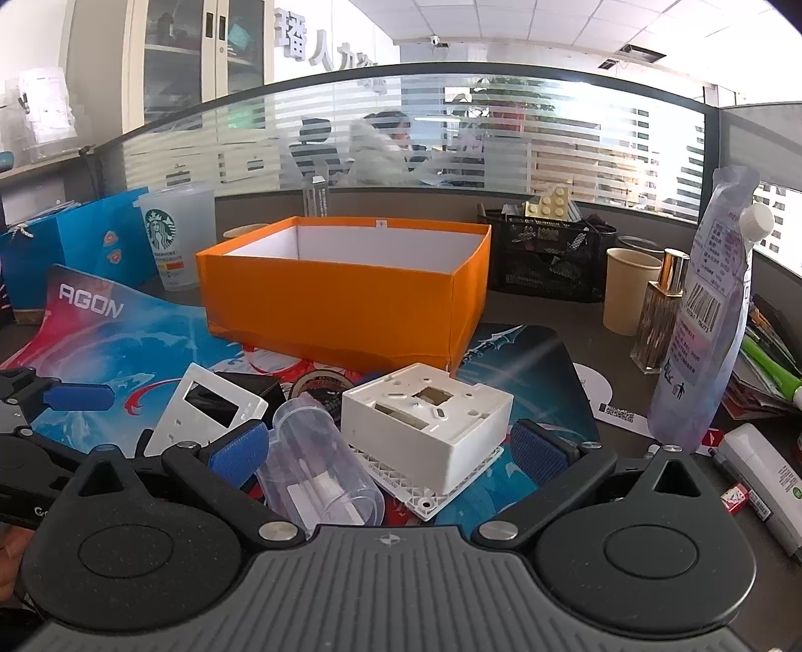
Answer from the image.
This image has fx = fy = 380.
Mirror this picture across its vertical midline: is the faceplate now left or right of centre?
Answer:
right
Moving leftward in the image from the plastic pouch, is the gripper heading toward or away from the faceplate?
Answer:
toward
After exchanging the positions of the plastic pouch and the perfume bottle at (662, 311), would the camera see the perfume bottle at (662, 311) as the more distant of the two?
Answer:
no
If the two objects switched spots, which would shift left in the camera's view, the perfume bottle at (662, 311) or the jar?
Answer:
the perfume bottle
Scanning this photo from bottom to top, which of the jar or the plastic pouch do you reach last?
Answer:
the plastic pouch
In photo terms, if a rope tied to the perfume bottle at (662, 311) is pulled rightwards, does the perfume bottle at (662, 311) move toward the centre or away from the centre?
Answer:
away from the centre
